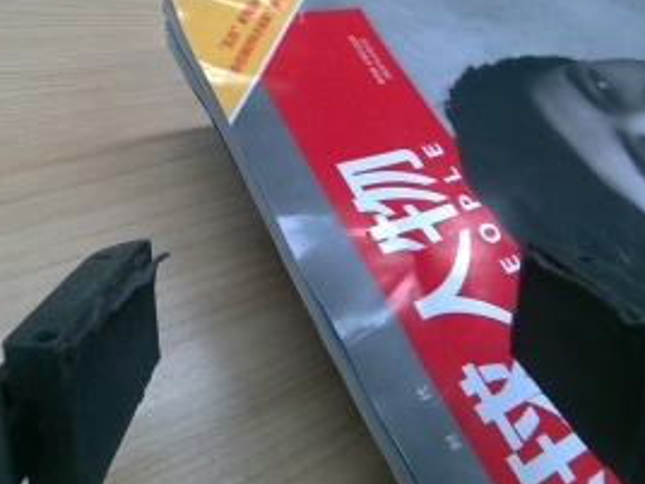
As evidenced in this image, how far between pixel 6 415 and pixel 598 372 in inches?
3.13

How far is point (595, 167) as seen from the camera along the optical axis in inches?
6.85

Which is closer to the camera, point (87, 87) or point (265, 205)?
point (265, 205)

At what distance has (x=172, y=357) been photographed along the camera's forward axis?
5.95 inches

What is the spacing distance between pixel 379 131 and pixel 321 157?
0.075 feet

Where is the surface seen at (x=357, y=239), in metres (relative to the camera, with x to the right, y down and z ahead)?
(0.008, -0.001, 0.131)

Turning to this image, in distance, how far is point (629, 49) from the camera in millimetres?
216

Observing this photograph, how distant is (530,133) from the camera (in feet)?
0.569

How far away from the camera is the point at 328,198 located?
13.5 cm

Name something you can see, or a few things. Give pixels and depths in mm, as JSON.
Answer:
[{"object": "black-and-white portrait cover", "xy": [441, 196], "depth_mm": 148}]

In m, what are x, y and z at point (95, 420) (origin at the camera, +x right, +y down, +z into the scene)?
(-0.031, 0.025, 0.069)

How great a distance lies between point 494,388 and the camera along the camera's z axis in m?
0.122

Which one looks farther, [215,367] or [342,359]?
[215,367]

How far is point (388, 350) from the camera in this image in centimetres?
11.8

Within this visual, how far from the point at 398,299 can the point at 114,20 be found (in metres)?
0.172

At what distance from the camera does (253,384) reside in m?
0.156

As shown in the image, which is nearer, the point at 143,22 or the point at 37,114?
the point at 37,114
